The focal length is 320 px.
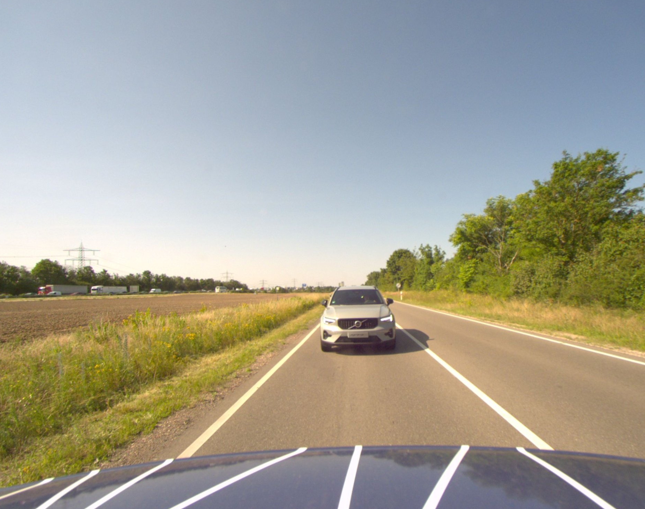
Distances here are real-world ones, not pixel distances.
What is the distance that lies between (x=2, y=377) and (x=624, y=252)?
1755 cm

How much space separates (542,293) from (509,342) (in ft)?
25.4

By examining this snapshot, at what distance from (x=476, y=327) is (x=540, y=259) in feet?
21.8

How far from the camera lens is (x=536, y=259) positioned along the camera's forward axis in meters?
17.2

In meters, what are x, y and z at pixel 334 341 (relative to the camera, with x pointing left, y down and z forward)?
(-0.31, 1.96, 6.91)

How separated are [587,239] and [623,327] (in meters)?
5.69

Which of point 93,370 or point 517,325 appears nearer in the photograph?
point 93,370

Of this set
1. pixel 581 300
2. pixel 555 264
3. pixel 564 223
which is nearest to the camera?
pixel 581 300

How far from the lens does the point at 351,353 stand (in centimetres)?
795

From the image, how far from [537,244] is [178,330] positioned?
55.0ft

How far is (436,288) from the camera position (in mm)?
34918

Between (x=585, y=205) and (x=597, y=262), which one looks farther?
(x=585, y=205)

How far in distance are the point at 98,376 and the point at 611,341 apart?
1198 cm

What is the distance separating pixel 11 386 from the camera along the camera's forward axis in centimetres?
494

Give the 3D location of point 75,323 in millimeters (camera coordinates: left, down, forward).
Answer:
(11149, 3251, 15702)

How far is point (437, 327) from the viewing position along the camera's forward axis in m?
11.9

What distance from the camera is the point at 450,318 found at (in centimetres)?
1523

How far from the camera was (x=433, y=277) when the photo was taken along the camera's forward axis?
3785 cm

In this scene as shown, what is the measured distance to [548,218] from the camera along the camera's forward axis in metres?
13.8

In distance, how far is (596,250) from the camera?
42.1ft

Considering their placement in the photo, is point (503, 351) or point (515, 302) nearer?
point (503, 351)

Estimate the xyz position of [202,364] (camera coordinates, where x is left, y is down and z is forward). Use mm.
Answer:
(2822, 2650, 7698)

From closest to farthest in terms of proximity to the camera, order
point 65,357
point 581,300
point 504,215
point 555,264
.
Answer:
point 65,357
point 581,300
point 555,264
point 504,215
